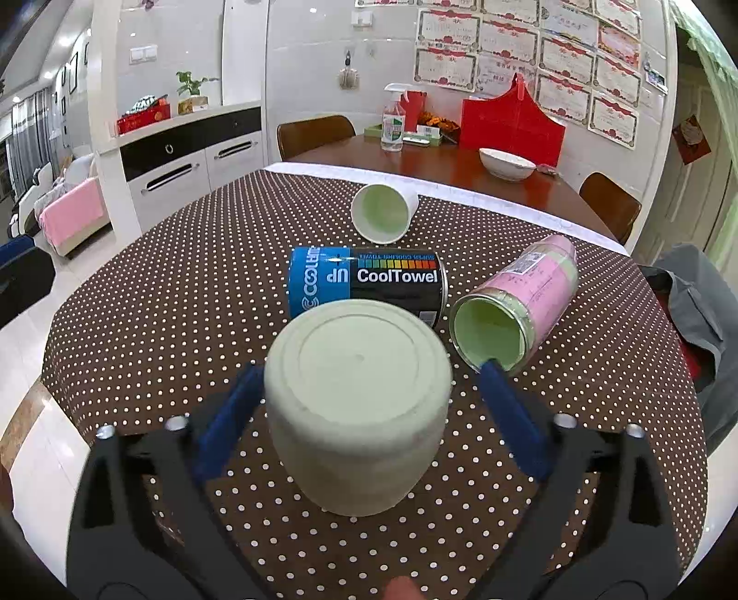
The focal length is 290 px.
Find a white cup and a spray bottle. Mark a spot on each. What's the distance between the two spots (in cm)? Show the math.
White cup: pixel (383, 211), depth ≈ 33.7 cm
Spray bottle: pixel (393, 117), depth ≈ 73.4 cm
Difference in the image plane ≈ 40.6 cm
Depth difference = 73.4 - 33.7 = 39.7 cm
Total distance = √(difference in the image plane² + depth difference²) = √(40.6² + 39.7²) = 56.8 cm
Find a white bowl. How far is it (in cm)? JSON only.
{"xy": [511, 167], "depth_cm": 62.5}
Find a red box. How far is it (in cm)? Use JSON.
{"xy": [157, 113], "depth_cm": 78.5}
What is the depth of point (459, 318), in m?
0.207
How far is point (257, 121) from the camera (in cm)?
132.8
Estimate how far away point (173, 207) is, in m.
1.010
